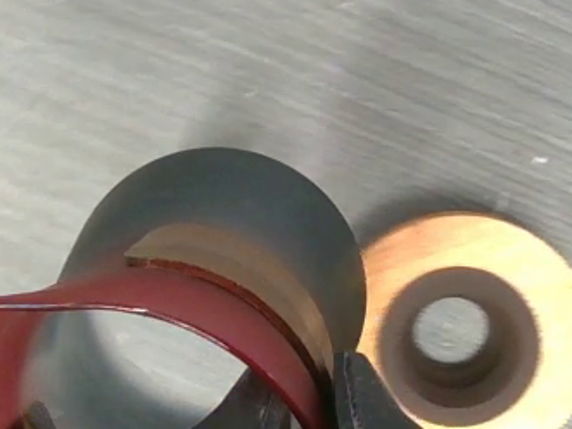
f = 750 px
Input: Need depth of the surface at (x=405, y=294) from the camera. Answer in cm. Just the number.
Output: 27.2
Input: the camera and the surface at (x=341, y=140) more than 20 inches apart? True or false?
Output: false
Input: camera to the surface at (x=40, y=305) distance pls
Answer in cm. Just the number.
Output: 10.6
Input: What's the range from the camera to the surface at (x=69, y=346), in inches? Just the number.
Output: 6.2
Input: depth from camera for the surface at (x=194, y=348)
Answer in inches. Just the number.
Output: 12.1
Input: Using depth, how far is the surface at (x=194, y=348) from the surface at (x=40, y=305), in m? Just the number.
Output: 0.207
